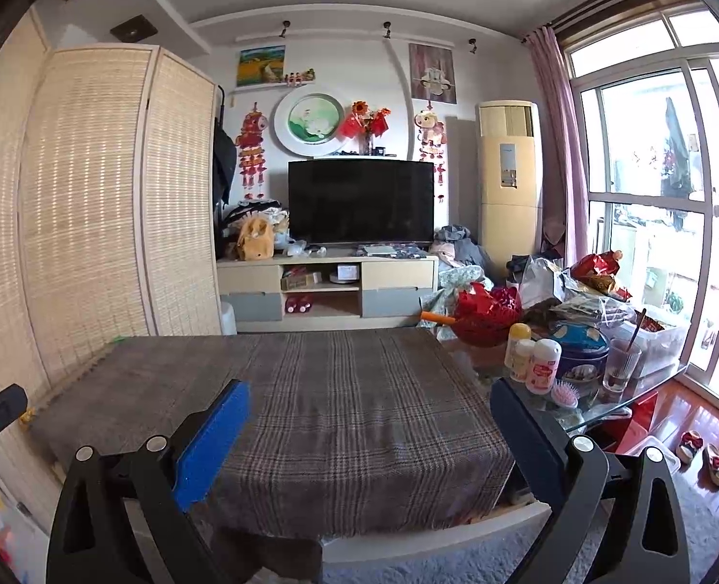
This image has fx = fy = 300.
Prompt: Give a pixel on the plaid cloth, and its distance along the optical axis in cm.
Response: [349, 417], 47 cm

